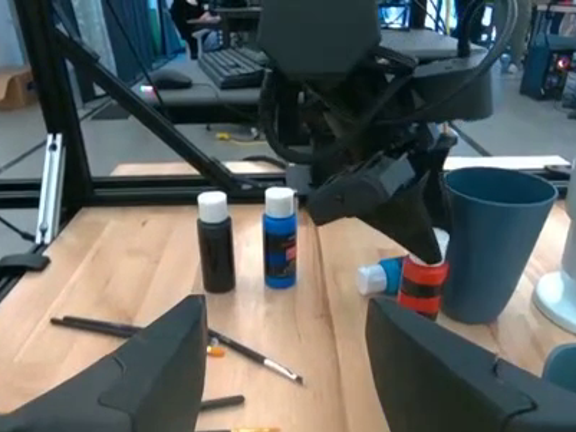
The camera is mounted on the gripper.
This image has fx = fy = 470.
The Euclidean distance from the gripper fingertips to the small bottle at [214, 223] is 13 inches.
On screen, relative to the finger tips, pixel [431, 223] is higher.
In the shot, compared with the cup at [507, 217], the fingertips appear lower.
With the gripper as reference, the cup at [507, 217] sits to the right.
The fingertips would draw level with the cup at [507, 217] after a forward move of 9 inches.
